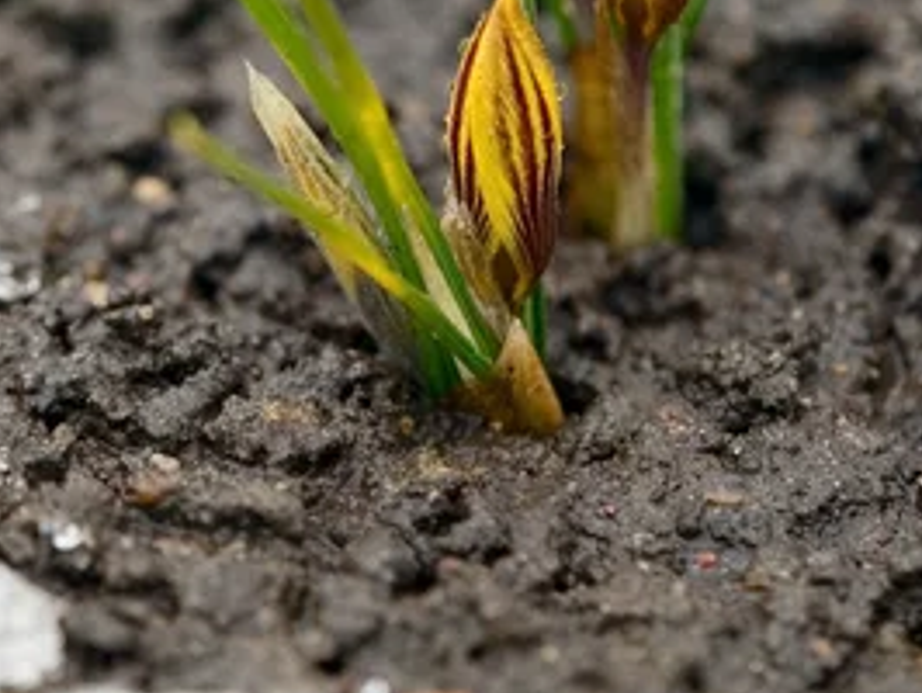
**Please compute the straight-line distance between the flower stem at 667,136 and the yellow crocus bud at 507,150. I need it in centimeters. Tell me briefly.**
Best guess: 3.5 cm.

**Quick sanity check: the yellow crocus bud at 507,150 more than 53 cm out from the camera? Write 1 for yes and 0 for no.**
0

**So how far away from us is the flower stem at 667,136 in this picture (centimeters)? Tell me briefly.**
Its depth is about 29.5 cm.

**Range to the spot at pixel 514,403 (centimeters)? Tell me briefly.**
About 27.6 cm from the camera.

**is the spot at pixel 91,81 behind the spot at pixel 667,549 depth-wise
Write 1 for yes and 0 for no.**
1

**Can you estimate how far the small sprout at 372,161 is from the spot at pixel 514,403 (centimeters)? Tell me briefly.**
Straight line: 3.2 cm.

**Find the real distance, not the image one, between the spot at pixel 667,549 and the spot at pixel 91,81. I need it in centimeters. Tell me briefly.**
Best guess: 8.9 cm.

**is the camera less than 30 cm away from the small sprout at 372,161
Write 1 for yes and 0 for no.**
1

